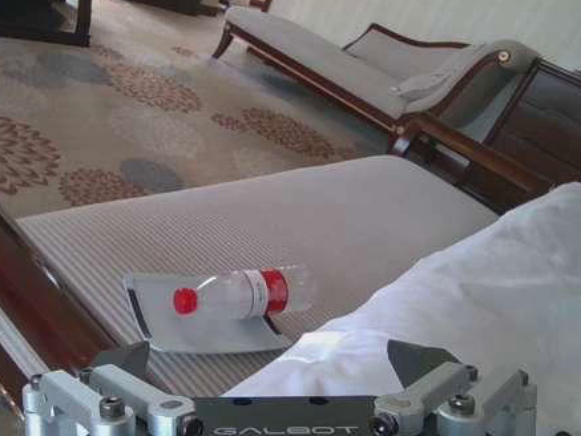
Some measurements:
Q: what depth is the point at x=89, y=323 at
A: It's 408 mm away.
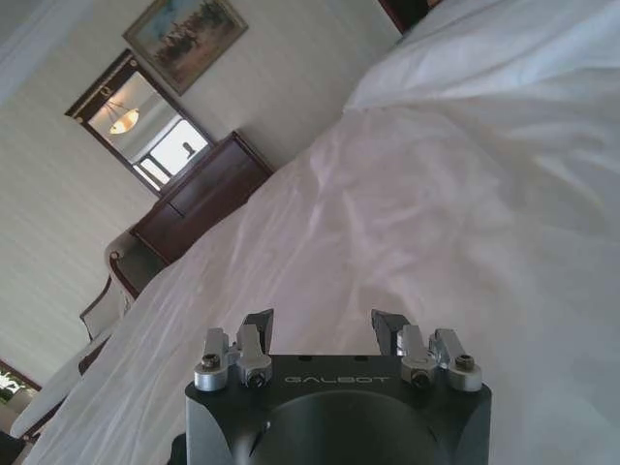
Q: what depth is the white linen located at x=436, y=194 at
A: It's 421 mm away.
